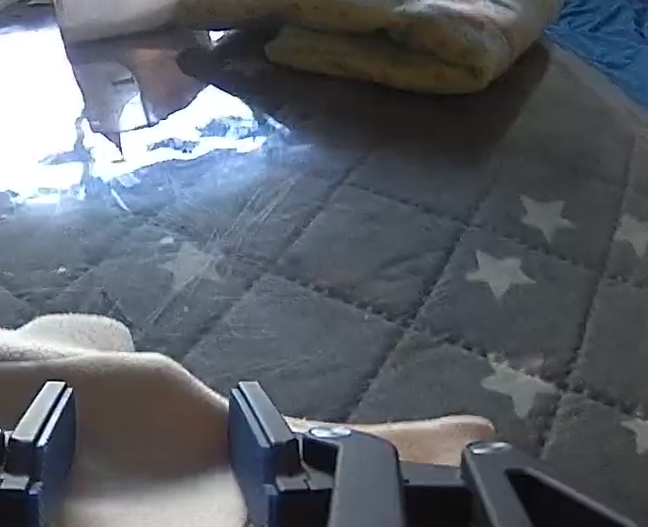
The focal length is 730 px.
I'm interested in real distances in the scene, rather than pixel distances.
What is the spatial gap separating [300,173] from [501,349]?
0.369 feet

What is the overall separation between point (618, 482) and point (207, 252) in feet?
0.491

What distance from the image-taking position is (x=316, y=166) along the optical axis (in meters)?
0.286

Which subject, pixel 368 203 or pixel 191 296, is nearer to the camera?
pixel 191 296

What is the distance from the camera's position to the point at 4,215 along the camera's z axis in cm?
26.3

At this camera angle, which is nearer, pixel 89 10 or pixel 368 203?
pixel 368 203

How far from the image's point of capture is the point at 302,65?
35.1cm

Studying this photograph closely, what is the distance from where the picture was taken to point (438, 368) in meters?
0.205

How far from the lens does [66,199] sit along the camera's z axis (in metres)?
0.271

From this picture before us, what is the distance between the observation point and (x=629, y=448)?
0.181 m

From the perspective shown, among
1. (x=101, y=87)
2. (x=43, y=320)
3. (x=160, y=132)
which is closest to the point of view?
(x=43, y=320)

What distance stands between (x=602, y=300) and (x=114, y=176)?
0.620 ft

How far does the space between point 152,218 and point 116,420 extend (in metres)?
0.122

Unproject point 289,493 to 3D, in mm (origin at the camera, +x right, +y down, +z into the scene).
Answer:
(-4, 30, 94)

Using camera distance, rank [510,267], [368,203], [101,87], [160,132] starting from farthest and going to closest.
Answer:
[101,87] → [160,132] → [368,203] → [510,267]

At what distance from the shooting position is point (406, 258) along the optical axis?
0.243m

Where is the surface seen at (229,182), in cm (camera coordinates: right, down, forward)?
(-3.6, -3.1, 27.9)

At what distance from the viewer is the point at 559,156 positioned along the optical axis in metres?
0.290

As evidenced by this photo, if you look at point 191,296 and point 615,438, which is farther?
point 191,296

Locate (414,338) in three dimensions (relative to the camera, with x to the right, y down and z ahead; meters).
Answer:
(0.027, 0.022, 0.213)

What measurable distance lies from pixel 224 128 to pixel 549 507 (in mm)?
254

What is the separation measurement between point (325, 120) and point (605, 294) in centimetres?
14.5

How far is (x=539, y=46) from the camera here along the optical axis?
376 millimetres
